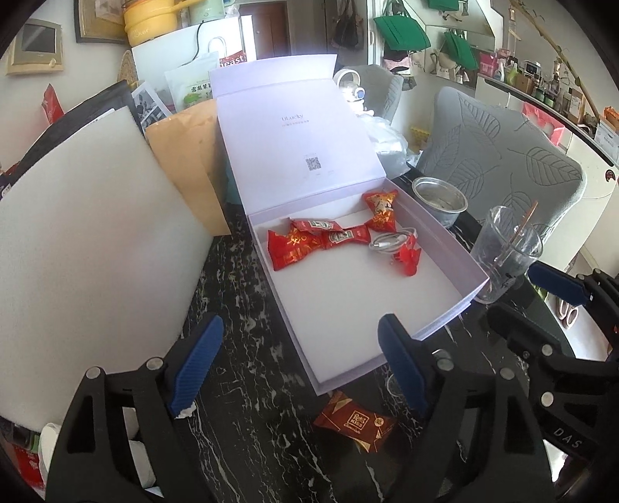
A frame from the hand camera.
estimated depth of the point at (227, 132): 312 millimeters
foreground pick, the point at (484, 231) vs the point at (140, 383): the point at (140, 383)
the point at (389, 233) range from camera: 327 millimeters
shallower of the point at (219, 132) and the point at (384, 52): the point at (219, 132)
Euclidean distance the point at (389, 233) to the point at (140, 383): 333 millimeters
